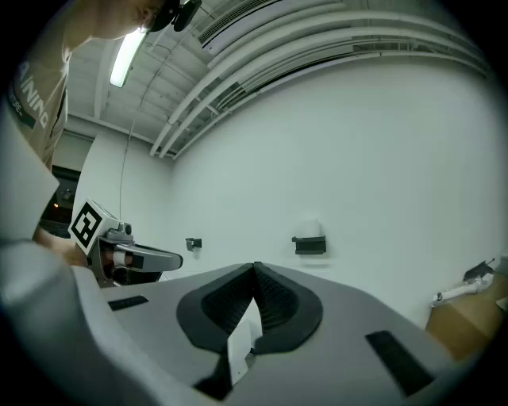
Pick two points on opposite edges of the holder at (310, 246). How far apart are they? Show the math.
True size ~ 16.8 cm
Opposite edges: (295, 246), (326, 245)
Apparent size = sqrt((326 - 295)**2 + (246 - 245)**2) = 31 px
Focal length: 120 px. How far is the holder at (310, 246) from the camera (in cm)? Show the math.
Depth = focal length * true size / apparent size = 120 * 16.8 / 31 = 65.0 cm
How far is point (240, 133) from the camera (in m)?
1.093
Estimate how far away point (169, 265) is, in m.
0.153
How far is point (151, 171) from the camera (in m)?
1.701
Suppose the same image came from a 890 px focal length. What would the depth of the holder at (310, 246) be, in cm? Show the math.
Depth = focal length * true size / apparent size = 890 * 16.8 / 31 = 482.3 cm
